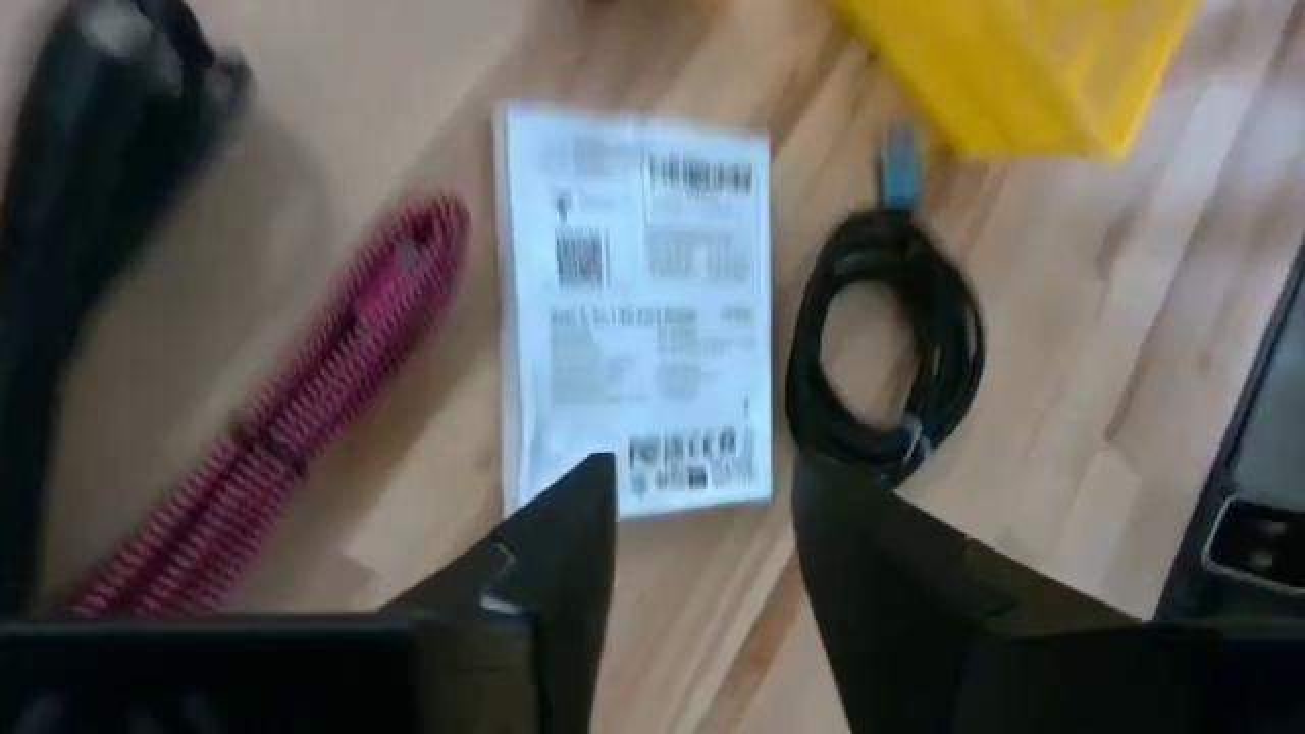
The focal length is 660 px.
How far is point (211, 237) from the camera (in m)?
0.159
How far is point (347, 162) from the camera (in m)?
0.172
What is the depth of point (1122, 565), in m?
0.338
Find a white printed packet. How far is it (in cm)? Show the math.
Location: (633, 306)
Edge pixels: (632, 117), (638, 517)
Size in pixels = √((638 - 632)² + (517 - 117)²) = 400 px
Actual size ≈ 12.3 cm
Distance = focal length × actual size / size in pixels = 660 × 12.3 / 400 = 20.3 cm
